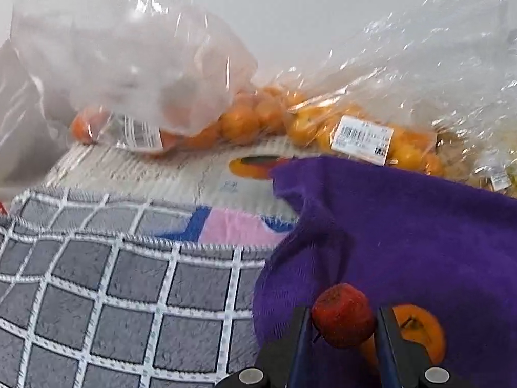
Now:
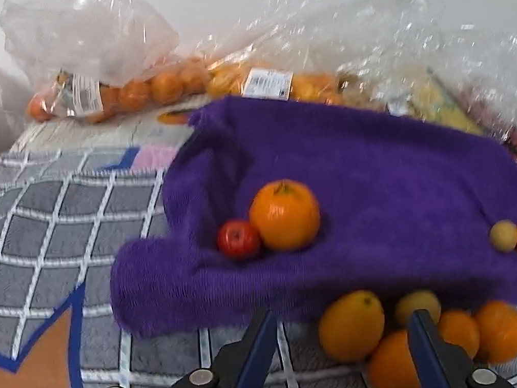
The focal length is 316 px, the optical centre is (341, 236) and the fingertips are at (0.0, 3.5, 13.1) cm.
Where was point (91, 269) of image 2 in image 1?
[155, 382]
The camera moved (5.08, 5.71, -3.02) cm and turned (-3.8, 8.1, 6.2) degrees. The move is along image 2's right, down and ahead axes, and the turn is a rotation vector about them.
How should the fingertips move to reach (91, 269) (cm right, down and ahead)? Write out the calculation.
Same point in image 1: (155, 382)
Lens distortion: too large to triangulate
Depth by eye ≈ 14.9 cm
Right of the camera ≈ -15.5 cm
Down from the camera ≈ 2.0 cm
Offset = (right, down, depth) − fingertips = (-15.5, 2.0, 14.9) − (0.0, 3.5, 13.1) = (-15.5, -1.5, 1.8) cm
Would closing now pinch that exact spot? no
